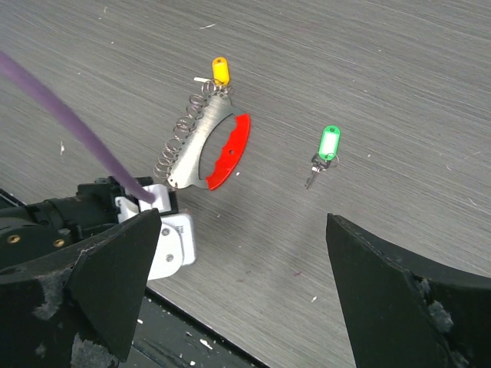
If the image is rotated 180 degrees, which side of the yellow key located at (221, 70) does the green key located at (330, 143) end up on: left or right?
Answer:
left
From the camera's view, to catch the yellow key located at (221, 70) before it topples sideways into the green key located at (330, 143), put the support on its right or left side?
Answer:
right
